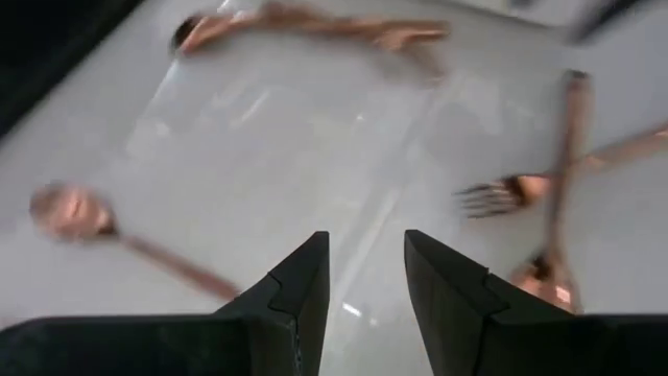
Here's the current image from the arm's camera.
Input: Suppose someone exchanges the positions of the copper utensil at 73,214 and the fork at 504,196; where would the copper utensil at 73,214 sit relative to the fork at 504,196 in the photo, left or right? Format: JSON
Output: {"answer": "right"}
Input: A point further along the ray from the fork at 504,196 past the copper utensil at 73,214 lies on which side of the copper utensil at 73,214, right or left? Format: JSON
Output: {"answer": "left"}
